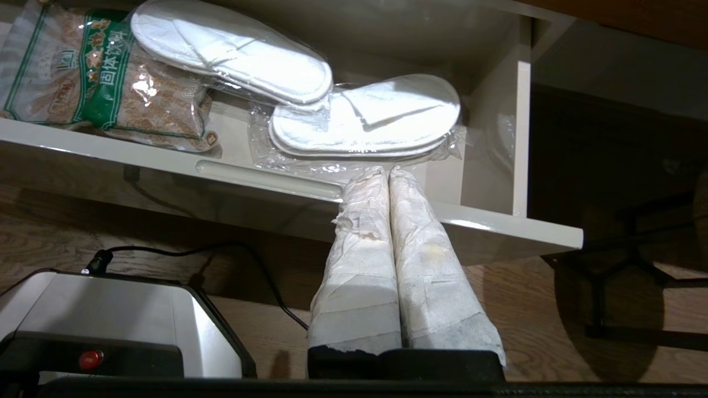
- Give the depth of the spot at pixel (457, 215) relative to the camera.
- Approximately 0.313 m.
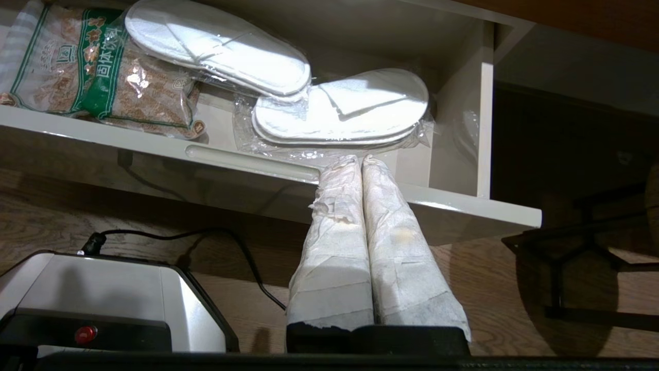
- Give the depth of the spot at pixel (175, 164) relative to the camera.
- Approximately 0.314 m.
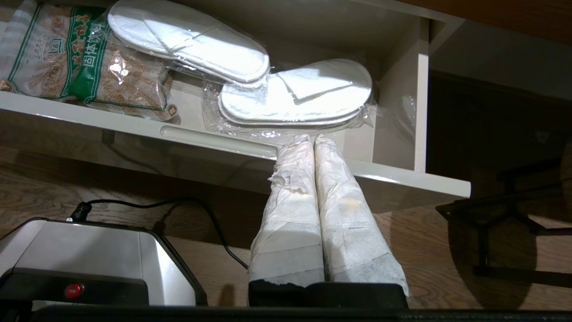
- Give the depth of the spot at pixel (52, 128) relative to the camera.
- Approximately 0.317 m.
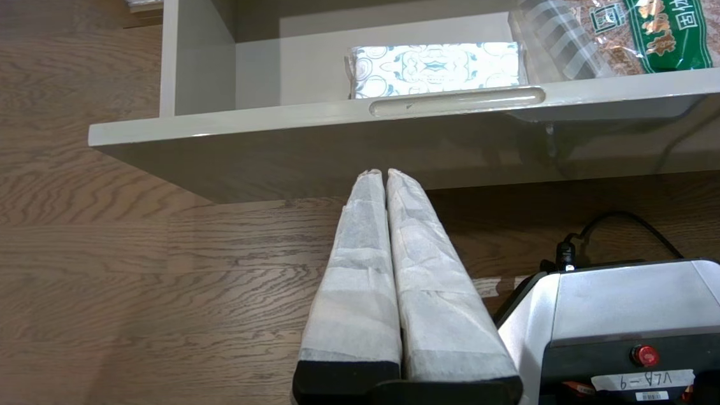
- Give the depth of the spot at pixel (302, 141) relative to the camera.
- Approximately 0.342 m.
